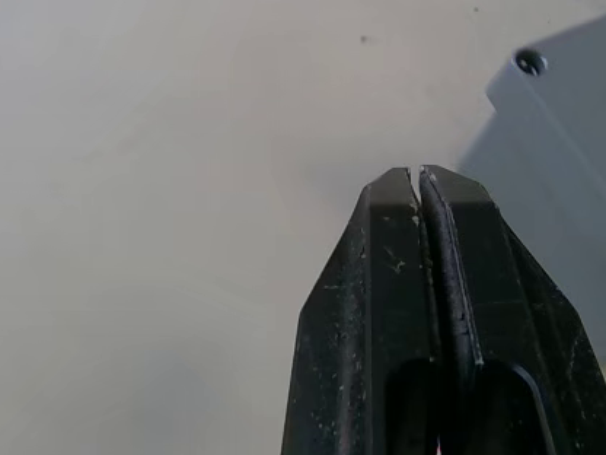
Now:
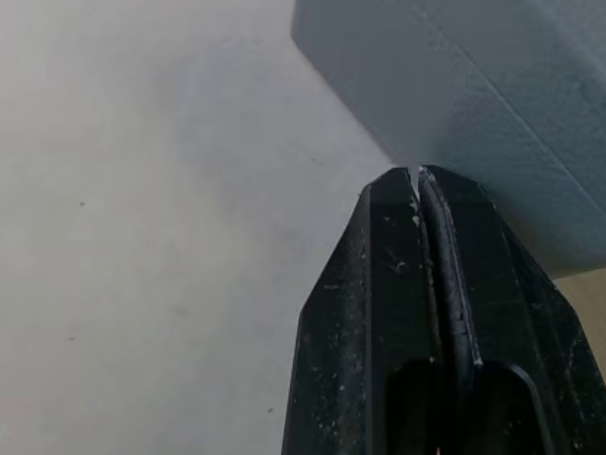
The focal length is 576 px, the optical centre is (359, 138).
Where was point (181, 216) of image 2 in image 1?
hidden
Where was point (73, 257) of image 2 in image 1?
hidden
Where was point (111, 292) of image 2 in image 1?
hidden
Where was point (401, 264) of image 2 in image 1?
on the gripper
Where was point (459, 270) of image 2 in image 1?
on the gripper
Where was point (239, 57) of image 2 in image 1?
hidden
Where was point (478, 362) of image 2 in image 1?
on the gripper
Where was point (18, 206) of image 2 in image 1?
[276, 322]
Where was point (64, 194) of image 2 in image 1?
hidden
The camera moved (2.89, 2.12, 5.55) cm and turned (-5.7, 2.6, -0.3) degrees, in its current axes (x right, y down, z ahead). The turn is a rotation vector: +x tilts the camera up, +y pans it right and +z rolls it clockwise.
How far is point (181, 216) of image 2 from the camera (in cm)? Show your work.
Same point in image 1: hidden, so can't triangulate
Depth by eye ≈ 10.1 cm
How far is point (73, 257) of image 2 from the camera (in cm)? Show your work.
Same point in image 1: hidden, so can't triangulate
Depth by eye ≈ 9.4 cm
